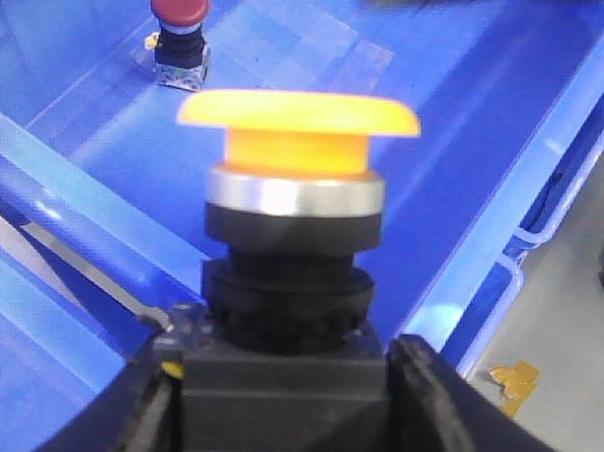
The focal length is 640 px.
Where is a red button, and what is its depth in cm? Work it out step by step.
Location: (178, 0)
Endpoints: (151, 3), (208, 3)
Apparent span = 208 - 151 = 57 px
Real span ≈ 3.7 cm
Distance = focal length · real span / apparent span = 640 · 3.7 / 57 = 41.5 cm
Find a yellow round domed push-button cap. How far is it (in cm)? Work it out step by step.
Location: (288, 134)
Endpoints: (296, 177), (300, 92)
Apparent span = √((300 - 296)² + (177 - 92)²) = 85 px
Real span ≈ 1.3 cm
Distance = focal length · real span / apparent span = 640 · 1.3 / 85 = 9.8 cm
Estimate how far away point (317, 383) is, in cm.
10.1
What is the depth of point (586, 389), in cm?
127.0
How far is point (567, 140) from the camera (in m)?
0.291
